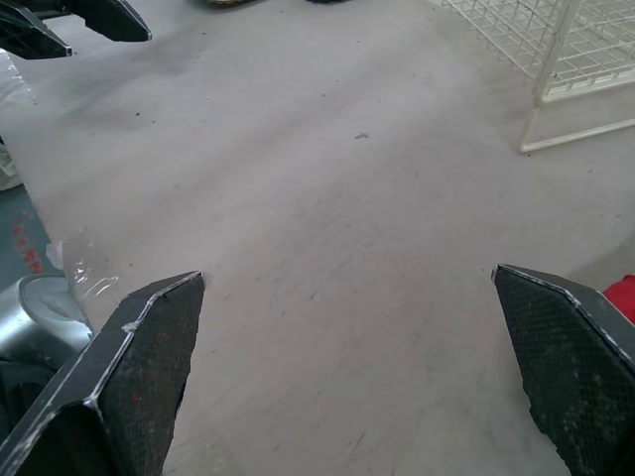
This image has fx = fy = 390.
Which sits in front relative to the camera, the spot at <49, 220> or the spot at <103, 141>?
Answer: the spot at <49, 220>
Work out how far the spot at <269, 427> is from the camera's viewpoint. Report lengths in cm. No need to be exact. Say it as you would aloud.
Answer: fourteen centimetres
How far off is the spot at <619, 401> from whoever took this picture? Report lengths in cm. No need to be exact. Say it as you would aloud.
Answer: six centimetres
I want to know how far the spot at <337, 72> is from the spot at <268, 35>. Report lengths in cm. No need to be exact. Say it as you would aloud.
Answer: nine centimetres
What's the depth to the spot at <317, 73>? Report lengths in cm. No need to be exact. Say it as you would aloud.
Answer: twenty-seven centimetres
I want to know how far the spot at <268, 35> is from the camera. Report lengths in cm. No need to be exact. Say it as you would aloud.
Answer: thirty-two centimetres
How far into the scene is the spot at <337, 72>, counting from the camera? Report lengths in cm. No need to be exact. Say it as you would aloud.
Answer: twenty-seven centimetres
